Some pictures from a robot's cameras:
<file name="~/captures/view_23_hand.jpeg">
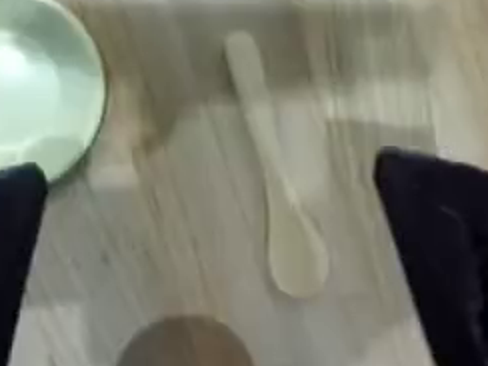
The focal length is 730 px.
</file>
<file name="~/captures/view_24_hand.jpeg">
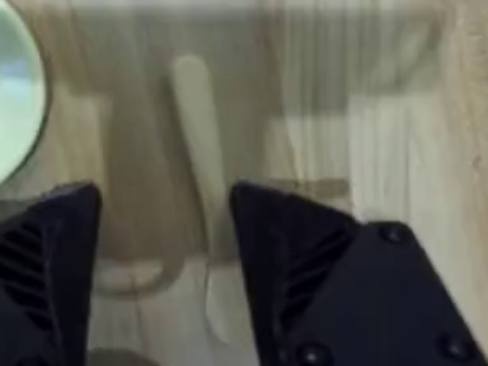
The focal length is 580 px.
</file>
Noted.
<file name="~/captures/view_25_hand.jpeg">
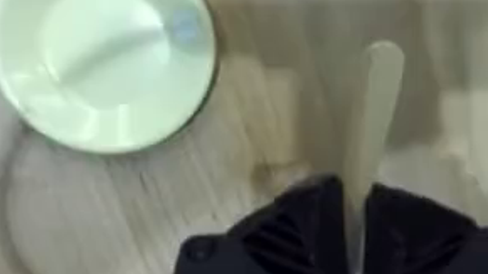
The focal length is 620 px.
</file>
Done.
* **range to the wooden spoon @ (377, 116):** 170 mm
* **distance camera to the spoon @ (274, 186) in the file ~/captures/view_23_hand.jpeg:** 300 mm
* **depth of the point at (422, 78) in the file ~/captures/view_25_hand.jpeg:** 243 mm
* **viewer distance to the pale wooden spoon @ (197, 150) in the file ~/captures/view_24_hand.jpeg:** 207 mm
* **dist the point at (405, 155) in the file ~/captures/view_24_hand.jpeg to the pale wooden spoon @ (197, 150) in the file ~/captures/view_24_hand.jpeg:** 78 mm
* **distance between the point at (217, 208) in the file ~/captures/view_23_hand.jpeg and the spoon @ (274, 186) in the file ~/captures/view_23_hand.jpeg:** 25 mm
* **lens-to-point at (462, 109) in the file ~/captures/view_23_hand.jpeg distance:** 310 mm
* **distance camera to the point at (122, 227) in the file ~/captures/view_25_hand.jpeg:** 263 mm
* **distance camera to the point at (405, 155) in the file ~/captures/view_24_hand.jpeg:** 226 mm
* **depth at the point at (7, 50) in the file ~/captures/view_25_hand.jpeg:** 240 mm
